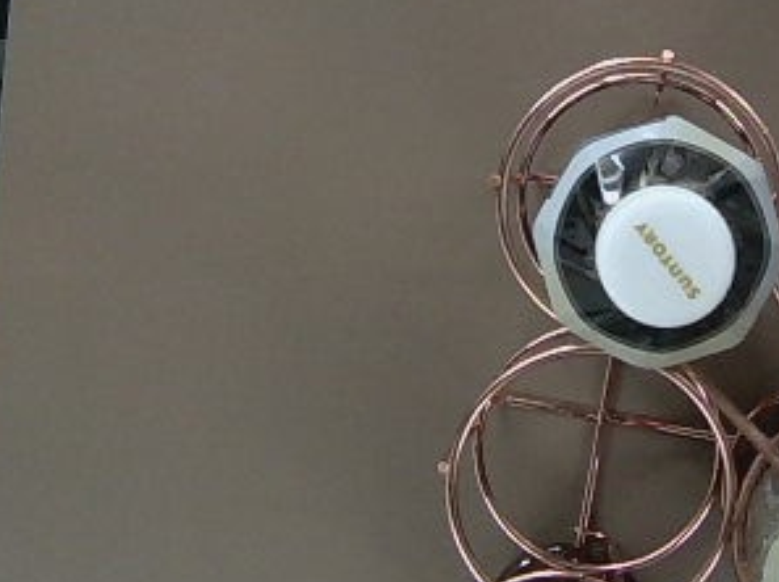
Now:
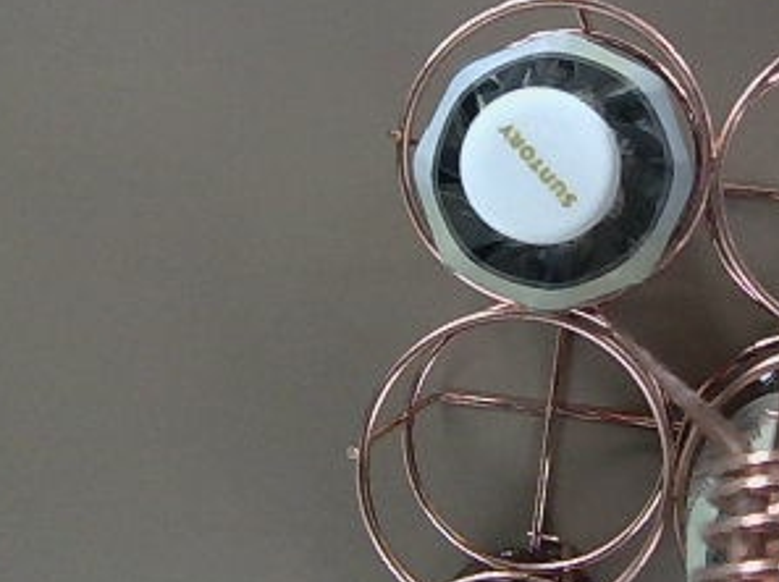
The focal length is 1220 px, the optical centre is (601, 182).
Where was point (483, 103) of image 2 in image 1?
[610, 189]
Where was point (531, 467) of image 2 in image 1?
[579, 467]
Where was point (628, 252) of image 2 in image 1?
[727, 323]
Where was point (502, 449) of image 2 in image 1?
[553, 448]
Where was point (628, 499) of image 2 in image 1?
[672, 504]
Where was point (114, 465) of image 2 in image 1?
[189, 446]
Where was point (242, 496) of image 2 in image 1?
[309, 481]
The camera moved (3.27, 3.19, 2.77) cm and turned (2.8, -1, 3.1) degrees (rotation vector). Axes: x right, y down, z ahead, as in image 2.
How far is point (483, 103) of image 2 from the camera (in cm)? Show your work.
Same point in image 1: (610, 189)
Lens distortion: small
With the camera's turn undone = (610, 189) rotated by (-2.8, 1, -3.1) degrees = (633, 248)
Parallax in x = 633 − 483 = 150 px
Pixels from centre = 633 − 601 = 32 px
Depth = (focal length × move right − pixels from centre × move ahead) ÷ parallax = (1220 × 3.27 − 32 × 2.77) ÷ 150 = (3989.4 − 88.64) ÷ 150 = 3900.76 ÷ 150 = 26.0 cm
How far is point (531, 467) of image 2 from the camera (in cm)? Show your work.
Same point in image 1: (579, 467)
Lens distortion: small
With the camera's turn undone = (579, 467) rotated by (-2.8, 1, -3.1) degrees = (617, 531)
Parallax in x = 617 − 531 = 86 px
Pixels from centre = 617 − 601 = 16 px
Depth = (focal length × move right − pixels from centre × move ahead) ÷ parallax = (1220 × 3.27 − 16 × 2.77) ÷ 86 = (3989.4 − 44.32) ÷ 86 = 3945.08 ÷ 86 = 45.9 cm
